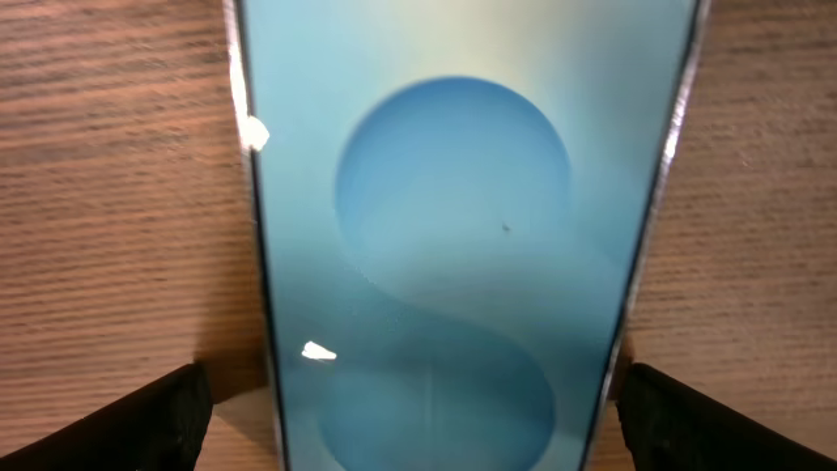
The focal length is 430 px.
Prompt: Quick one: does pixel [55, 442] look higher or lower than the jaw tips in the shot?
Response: In the shot, pixel [55, 442] appears lower than the jaw tips.

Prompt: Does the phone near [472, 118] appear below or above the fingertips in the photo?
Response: In the photo, the phone near [472, 118] is above the fingertips.

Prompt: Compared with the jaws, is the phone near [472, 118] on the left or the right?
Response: Pretty sure it's right.

